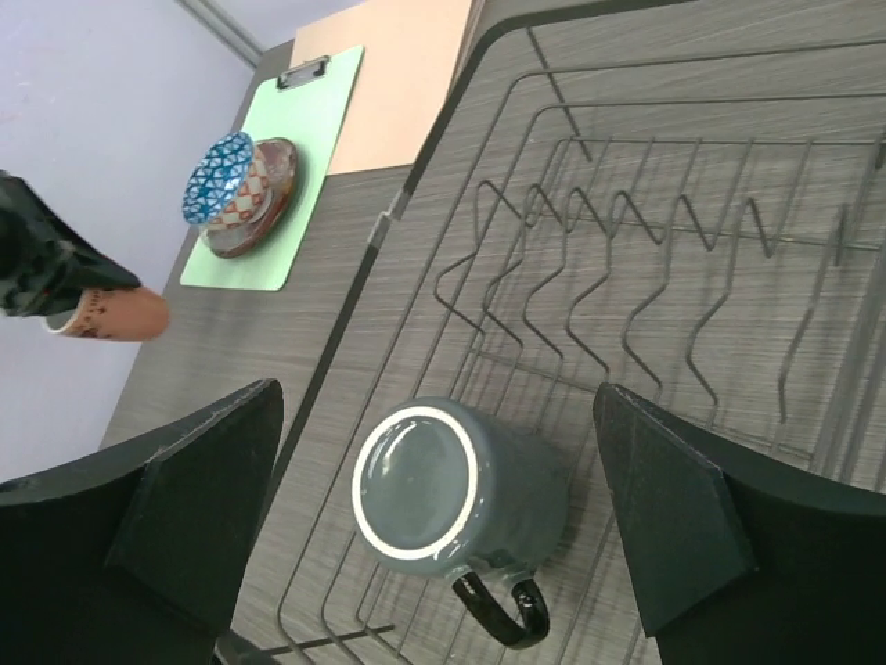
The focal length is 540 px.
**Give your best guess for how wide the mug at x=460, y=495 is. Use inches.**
Probably around 4.4 inches.

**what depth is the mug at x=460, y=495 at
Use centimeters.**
Close to 23.8 centimeters.

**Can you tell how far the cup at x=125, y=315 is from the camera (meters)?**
Maybe 0.489 meters.

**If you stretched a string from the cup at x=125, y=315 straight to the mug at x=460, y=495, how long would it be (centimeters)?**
Somewhere around 39.9 centimeters.

